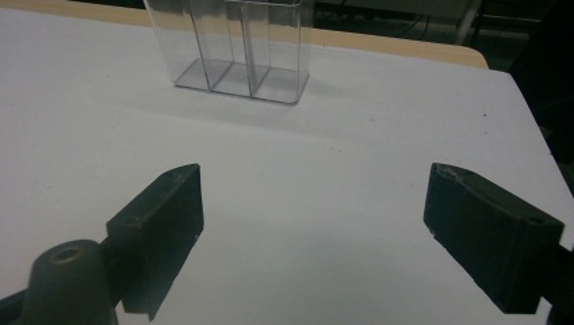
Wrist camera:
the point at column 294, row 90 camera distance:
25.7 cm.
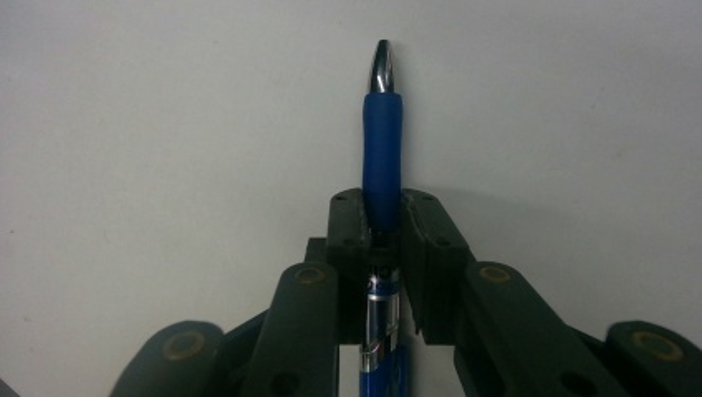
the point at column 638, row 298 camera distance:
9.5 cm.
